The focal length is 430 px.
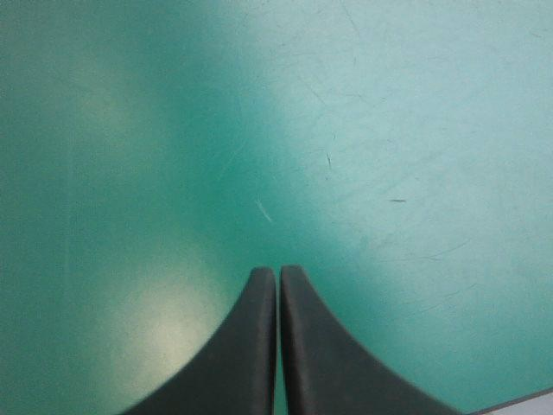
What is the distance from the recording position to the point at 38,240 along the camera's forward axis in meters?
0.311

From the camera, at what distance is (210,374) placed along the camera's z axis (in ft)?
0.225

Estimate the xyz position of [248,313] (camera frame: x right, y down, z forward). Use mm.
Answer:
(-5, 27, 90)

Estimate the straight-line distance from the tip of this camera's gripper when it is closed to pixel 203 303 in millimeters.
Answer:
173

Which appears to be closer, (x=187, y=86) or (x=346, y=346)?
(x=346, y=346)

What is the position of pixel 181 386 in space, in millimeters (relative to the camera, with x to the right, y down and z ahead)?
(-14, 30, 65)

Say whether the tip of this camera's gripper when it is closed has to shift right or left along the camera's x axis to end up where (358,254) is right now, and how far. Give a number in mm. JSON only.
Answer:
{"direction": "right", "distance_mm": 52}

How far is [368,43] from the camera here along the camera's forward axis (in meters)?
0.292

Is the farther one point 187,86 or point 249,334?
point 187,86

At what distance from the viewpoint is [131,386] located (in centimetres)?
28.0

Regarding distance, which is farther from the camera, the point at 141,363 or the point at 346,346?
the point at 141,363

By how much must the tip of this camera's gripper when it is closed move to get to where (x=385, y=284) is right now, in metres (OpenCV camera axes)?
(0.067, 0.029, 0.143)

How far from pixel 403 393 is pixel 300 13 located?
0.286 metres

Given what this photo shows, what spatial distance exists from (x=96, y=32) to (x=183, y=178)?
138mm

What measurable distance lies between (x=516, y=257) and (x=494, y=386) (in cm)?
7.4

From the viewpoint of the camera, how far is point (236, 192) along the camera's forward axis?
0.951 feet

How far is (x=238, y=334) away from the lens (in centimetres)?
8.2

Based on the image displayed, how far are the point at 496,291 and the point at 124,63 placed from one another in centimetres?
29.5

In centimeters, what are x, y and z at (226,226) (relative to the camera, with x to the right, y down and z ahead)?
(-3.1, 2.7, 28.7)

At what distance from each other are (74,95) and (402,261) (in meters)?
0.264

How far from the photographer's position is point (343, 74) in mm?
291

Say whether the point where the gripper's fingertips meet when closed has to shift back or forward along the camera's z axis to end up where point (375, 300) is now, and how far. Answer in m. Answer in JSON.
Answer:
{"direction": "forward", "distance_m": 0.143}

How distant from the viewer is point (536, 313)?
0.246 meters

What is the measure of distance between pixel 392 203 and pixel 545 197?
8.7 centimetres

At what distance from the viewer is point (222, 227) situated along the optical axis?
11.31 inches
